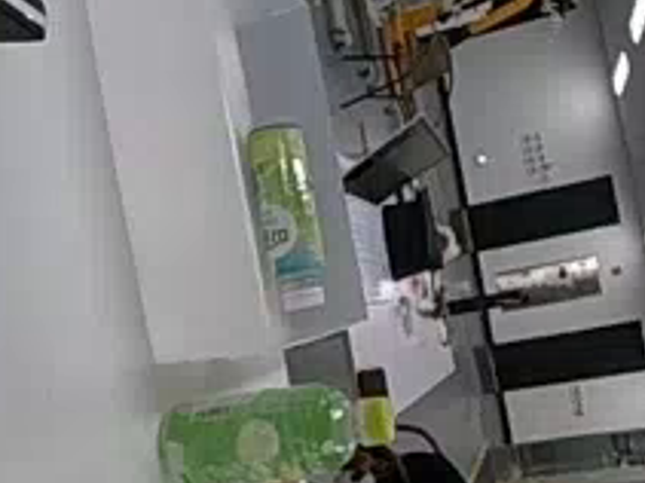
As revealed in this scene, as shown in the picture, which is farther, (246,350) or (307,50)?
(307,50)

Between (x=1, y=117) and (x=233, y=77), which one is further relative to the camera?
(x=233, y=77)

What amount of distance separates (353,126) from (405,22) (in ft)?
7.04

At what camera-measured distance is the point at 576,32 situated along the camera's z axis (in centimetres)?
778.9

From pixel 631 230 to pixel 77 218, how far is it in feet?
26.91

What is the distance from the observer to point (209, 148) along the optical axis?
426 millimetres

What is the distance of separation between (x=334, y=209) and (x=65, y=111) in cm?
31.4

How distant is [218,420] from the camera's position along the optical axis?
437 mm

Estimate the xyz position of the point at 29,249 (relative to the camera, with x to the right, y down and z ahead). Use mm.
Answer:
(-160, 5, 375)

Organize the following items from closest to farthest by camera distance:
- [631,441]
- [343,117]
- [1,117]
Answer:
1. [1,117]
2. [343,117]
3. [631,441]

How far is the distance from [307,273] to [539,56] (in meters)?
7.95

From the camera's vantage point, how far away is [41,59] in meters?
0.42

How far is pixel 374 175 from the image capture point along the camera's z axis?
1.48m

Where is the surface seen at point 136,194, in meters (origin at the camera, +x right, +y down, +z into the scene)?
(-0.121, -0.030, 0.448)

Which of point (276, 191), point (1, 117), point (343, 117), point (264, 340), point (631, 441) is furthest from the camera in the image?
point (631, 441)

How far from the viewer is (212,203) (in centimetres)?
42.7

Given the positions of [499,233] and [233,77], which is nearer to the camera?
[233,77]

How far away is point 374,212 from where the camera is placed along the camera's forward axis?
1.63 metres

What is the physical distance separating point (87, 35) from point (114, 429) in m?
0.26

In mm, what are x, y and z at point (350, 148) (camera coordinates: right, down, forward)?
(198, -639, 4663)

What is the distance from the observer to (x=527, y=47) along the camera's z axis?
7.90m

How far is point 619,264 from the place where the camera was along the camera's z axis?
25.298 ft

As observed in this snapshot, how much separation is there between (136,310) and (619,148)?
819.0 centimetres
